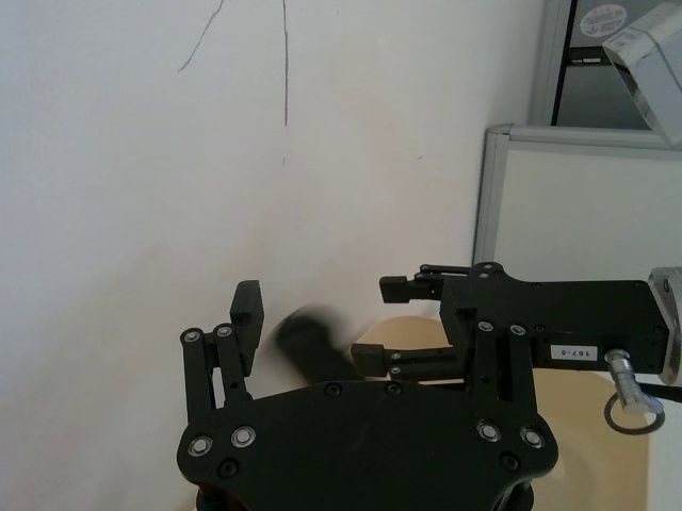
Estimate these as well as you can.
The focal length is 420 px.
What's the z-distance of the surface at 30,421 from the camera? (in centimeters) 19.3 cm
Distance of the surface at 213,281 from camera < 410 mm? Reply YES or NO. YES
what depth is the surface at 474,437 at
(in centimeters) 10.3 cm
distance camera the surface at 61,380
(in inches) 7.9 in
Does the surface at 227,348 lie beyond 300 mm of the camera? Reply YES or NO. NO
